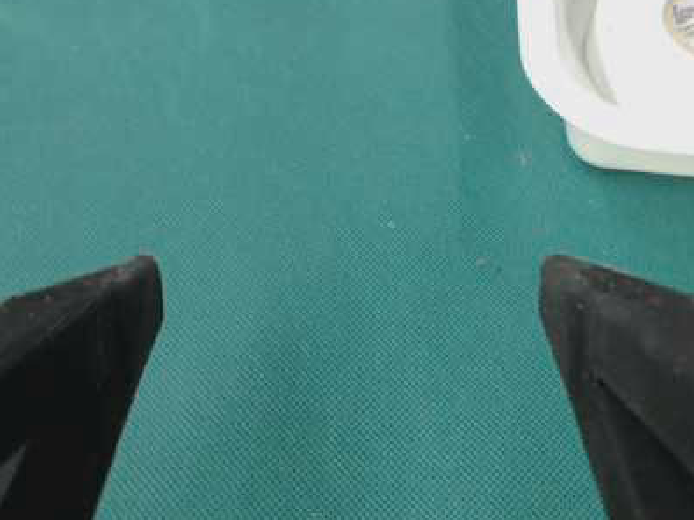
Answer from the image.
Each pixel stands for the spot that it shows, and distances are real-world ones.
Prompt: how far the point at (39, 116) from the point at (506, 373)
A rough figure will do. Tell me briefly.
Response: 153 mm

Prompt: The point at (324, 173) is it farther from camera than the point at (218, 461)? Answer yes or no.
Response: yes

Prompt: Tell me which of the point at (252, 37) and the point at (392, 299) is more distant from the lens. Answer in a sentence.
Response: The farther one is the point at (252, 37).

Prompt: Depth reading at the point at (39, 116)? A rough figure will do. Tell me briefly.
Response: 331 mm.

Prompt: distance the point at (218, 461) and the point at (252, 37)
A rough figure will do. Tell me briefly.
Response: 146 mm

